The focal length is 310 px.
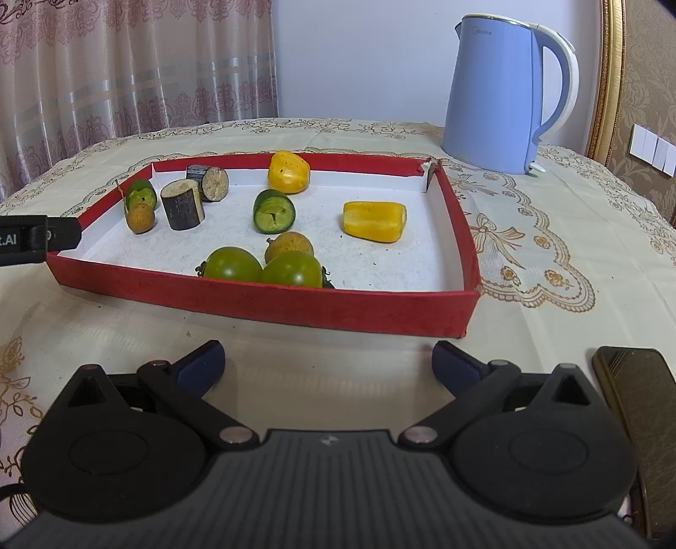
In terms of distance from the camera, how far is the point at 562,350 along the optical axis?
5.82 inches

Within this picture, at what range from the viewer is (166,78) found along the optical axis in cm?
83.3

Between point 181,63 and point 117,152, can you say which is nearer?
point 117,152

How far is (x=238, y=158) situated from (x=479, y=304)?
266 millimetres

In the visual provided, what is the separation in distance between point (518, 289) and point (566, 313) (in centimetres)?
4.2

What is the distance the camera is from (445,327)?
0.15 m

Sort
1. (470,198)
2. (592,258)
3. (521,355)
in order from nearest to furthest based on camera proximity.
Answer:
(521,355), (592,258), (470,198)

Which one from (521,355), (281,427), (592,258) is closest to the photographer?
(281,427)

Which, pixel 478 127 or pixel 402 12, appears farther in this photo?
pixel 402 12

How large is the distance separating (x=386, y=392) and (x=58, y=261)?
0.799ft

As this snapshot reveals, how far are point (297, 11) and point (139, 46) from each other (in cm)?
64.3

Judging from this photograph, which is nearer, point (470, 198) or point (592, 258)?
point (592, 258)

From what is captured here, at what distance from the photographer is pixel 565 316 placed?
0.17 metres

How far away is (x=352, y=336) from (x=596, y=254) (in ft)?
0.86

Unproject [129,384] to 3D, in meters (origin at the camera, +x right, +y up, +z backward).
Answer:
(-0.059, -0.034, -0.075)

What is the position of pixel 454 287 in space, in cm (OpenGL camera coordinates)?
(7.8, -1.2, -18.3)

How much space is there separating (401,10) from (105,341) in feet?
3.98

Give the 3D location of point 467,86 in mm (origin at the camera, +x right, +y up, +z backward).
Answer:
(196, 256, -360)

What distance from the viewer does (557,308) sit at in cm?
17.6

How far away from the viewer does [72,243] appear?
135mm

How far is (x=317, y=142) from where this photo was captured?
17.59 inches

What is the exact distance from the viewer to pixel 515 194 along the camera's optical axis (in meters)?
0.32

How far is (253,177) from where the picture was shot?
1.029ft
